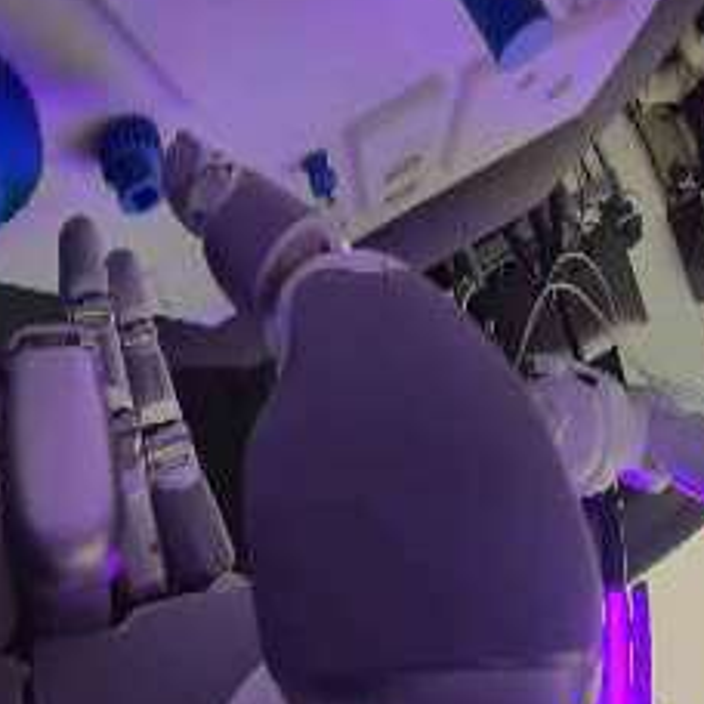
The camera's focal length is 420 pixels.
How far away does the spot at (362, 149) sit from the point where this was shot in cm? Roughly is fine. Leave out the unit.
22
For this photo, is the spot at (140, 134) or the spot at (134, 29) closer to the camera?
spot at (134, 29)
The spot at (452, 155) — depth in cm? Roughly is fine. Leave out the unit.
29
